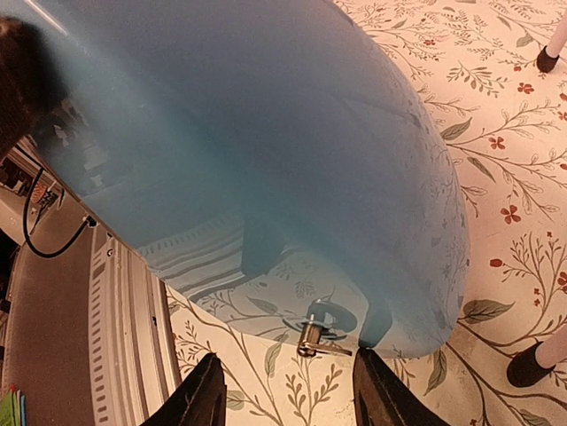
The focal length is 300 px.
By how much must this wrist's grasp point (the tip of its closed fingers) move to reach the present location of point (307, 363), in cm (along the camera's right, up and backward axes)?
(1.3, -4.3, -8.0)

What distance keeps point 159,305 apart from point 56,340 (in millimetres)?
221

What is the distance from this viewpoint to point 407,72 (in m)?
0.270

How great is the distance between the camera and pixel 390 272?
68mm

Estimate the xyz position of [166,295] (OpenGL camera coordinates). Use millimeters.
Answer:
(-110, -77, -257)

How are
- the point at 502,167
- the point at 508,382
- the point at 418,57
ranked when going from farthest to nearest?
the point at 418,57, the point at 502,167, the point at 508,382

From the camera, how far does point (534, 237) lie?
0.144 metres

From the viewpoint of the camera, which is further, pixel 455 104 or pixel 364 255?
pixel 455 104

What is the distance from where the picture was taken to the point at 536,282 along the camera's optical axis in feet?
0.432

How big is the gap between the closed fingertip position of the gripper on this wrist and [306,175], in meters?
0.069

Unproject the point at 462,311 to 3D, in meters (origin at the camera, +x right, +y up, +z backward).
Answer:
(0.103, -0.058, -0.148)

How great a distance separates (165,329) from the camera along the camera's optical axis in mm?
236

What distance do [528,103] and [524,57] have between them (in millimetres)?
76

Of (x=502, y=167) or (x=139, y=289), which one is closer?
(x=502, y=167)

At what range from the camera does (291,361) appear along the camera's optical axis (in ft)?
0.585

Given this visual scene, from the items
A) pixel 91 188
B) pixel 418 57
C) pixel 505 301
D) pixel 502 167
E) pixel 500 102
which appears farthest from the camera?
pixel 418 57

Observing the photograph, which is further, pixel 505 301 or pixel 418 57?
pixel 418 57

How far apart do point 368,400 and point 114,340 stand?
11.08 inches

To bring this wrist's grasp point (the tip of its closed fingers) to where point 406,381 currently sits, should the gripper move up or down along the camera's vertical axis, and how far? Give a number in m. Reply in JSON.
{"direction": "down", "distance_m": 0.043}

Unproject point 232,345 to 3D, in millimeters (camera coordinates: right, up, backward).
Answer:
(-38, -97, -202)

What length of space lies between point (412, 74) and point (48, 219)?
736 millimetres

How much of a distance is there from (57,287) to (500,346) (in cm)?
53.3

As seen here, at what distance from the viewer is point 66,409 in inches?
9.23

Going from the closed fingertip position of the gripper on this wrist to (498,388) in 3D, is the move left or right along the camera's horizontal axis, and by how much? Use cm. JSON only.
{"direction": "right", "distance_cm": 11.4}

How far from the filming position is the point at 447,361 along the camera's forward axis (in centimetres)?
13.7

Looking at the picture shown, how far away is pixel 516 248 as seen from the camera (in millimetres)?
148

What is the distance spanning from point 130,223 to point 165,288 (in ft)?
0.723
